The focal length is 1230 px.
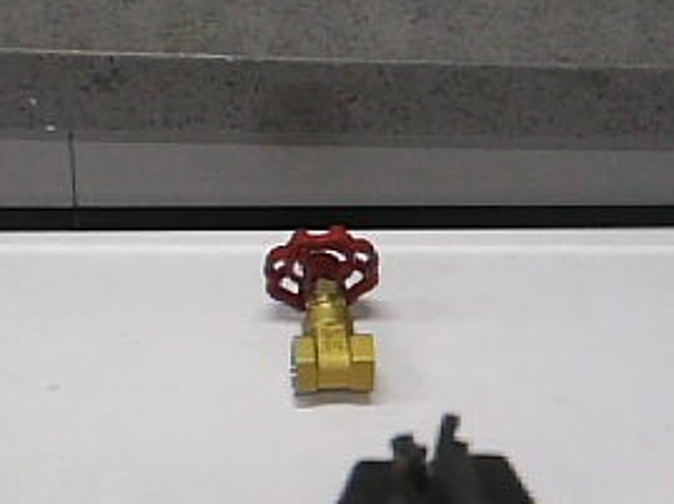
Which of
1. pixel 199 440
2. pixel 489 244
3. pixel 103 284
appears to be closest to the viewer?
pixel 199 440

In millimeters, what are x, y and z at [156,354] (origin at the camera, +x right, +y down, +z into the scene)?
(-78, 44, 539)

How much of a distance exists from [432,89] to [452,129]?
2.4 cm

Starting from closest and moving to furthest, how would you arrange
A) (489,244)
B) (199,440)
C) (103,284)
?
(199,440), (103,284), (489,244)

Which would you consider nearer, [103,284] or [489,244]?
[103,284]

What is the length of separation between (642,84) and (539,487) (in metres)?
0.21

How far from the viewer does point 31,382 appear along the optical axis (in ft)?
1.71

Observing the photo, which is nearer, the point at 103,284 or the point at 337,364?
the point at 337,364

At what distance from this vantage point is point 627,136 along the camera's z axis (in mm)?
601

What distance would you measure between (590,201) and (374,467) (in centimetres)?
53.6

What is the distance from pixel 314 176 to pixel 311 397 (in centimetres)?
13.8

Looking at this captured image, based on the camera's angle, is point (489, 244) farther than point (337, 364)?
Yes

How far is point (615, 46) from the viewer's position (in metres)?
0.60

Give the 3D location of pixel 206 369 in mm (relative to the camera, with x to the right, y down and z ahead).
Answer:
(-56, 51, 532)

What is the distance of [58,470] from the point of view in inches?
18.82

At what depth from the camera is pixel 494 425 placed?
20.11 inches

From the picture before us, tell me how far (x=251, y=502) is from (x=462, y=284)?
176mm

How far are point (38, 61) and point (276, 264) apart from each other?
0.14 m

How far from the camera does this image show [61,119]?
57.6cm

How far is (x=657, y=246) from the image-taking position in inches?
24.83

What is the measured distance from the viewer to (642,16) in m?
0.64

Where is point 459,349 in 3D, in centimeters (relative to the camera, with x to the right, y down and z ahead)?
(5.5, 4.4, 55.2)

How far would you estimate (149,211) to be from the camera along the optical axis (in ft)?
2.04
